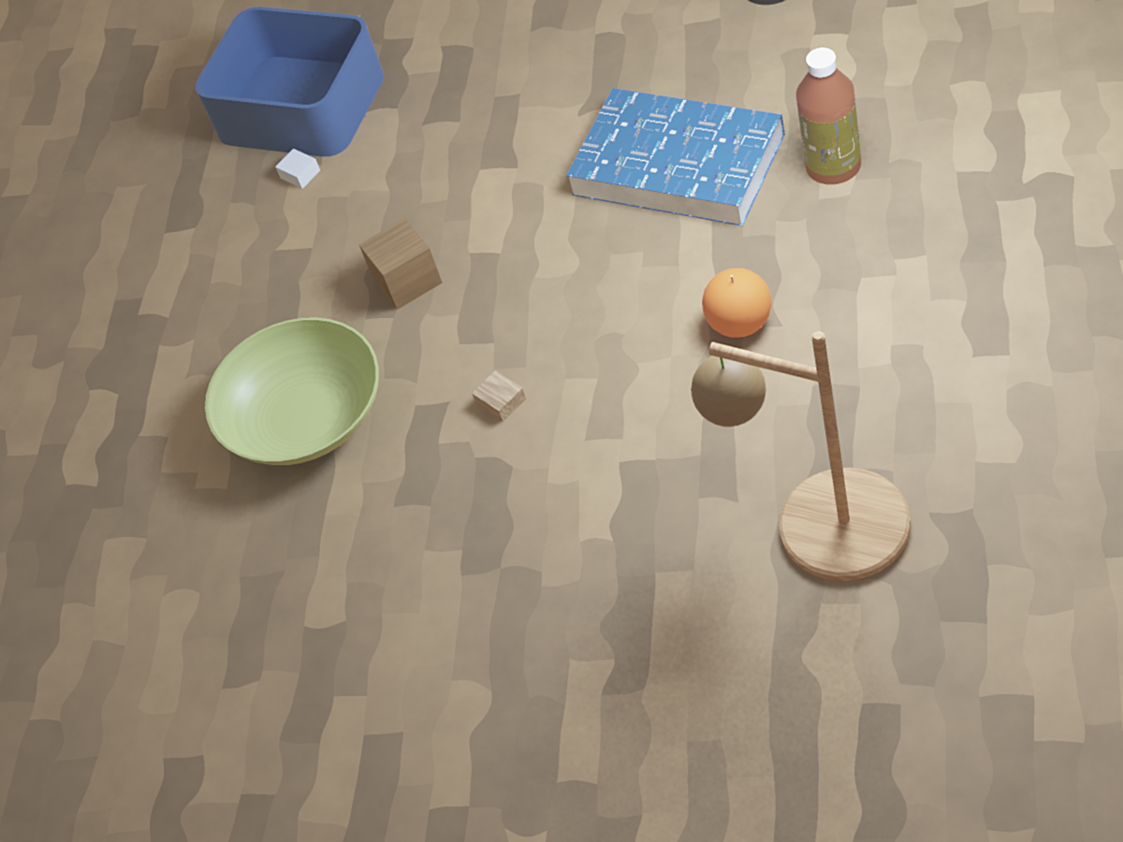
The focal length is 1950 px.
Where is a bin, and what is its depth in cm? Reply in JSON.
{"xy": [293, 75], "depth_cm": 245.5}
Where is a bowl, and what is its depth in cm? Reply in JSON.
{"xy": [292, 391], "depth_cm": 214.2}
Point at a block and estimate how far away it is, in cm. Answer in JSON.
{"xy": [298, 168], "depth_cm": 232.7}
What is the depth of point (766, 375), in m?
2.034
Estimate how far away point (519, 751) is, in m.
1.828
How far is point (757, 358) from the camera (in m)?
1.729
